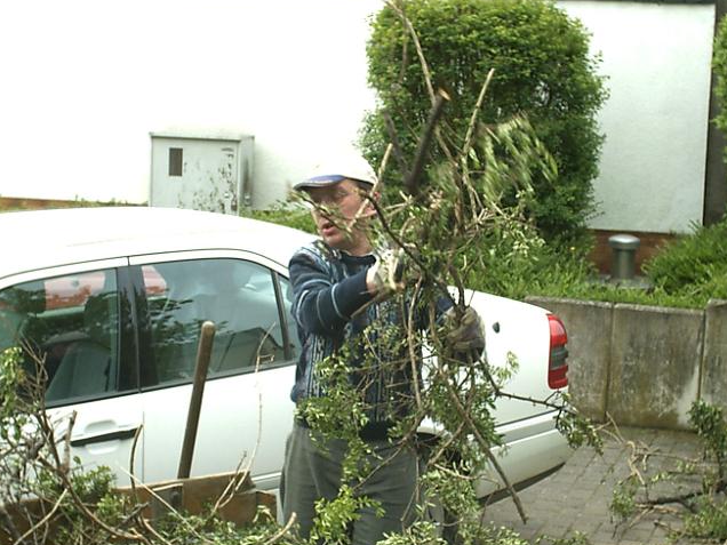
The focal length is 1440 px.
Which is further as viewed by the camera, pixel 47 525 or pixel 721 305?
pixel 721 305

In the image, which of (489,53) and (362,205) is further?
(489,53)

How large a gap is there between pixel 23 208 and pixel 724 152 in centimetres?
598

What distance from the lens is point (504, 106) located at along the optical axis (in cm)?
1034

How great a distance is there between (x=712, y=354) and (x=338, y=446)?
4910mm

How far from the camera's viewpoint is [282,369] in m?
5.91

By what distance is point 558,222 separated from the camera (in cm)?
1075

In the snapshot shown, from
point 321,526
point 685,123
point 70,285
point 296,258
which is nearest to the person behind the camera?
point 321,526

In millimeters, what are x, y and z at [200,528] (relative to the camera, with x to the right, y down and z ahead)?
(-481, 756, 4274)

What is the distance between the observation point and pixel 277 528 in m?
3.88

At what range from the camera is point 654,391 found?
9118 millimetres

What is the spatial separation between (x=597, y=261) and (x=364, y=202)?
7667 mm

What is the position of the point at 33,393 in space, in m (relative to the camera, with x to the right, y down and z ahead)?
(-0.94, 0.34, 4.11)

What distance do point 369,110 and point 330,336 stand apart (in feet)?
24.3

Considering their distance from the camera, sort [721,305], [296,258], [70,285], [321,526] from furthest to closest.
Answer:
[721,305]
[70,285]
[296,258]
[321,526]

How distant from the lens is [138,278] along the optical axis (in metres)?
5.68

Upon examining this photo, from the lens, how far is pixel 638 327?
9.09m

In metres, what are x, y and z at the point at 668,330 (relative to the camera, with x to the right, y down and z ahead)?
(1.91, 0.37, 9.04)

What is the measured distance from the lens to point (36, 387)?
4.10 meters

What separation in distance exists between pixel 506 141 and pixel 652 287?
7.03 metres

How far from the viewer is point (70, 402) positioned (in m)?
5.42

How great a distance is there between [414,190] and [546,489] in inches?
190

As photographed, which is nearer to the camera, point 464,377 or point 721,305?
point 464,377
